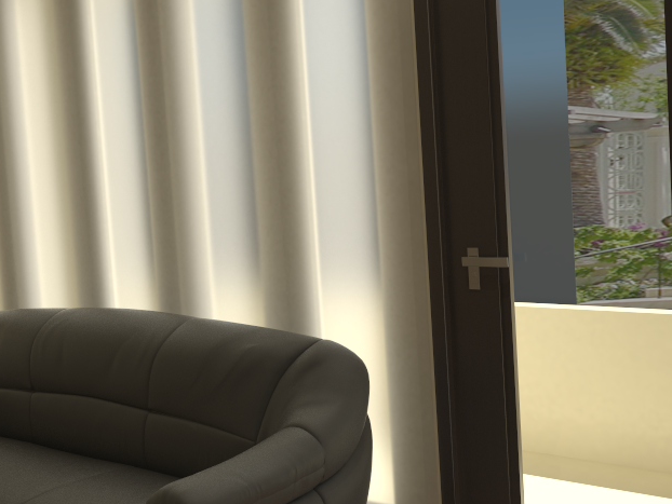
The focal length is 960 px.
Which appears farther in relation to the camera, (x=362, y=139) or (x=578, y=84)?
(x=362, y=139)

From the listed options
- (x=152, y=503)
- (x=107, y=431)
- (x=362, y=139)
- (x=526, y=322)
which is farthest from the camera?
(x=107, y=431)

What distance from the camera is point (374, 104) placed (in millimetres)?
3111

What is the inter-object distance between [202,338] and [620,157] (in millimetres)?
1466

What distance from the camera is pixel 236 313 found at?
3586 mm

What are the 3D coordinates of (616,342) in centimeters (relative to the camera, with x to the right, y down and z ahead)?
(80, 26, 280)

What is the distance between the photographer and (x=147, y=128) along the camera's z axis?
3.76 m

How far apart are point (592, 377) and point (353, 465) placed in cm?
76

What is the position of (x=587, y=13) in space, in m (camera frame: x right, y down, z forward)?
(0.71, -0.67, 2.74)

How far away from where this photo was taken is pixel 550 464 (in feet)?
9.75

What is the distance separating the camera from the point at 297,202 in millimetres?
3348

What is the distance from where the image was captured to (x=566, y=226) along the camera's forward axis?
2851 mm

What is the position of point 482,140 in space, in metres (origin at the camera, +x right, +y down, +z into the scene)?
(0.44, -0.34, 2.94)

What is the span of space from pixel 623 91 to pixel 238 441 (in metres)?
1.56

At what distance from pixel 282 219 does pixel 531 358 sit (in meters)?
1.00

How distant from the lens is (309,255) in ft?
11.0

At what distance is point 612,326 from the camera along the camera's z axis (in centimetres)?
281

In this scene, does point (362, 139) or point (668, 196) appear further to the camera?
point (362, 139)

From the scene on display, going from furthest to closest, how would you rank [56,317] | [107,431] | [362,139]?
[56,317], [107,431], [362,139]

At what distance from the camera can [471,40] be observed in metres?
2.93

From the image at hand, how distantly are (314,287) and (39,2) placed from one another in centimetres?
186

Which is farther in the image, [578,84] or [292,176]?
[292,176]

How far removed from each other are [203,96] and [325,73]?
1.89ft
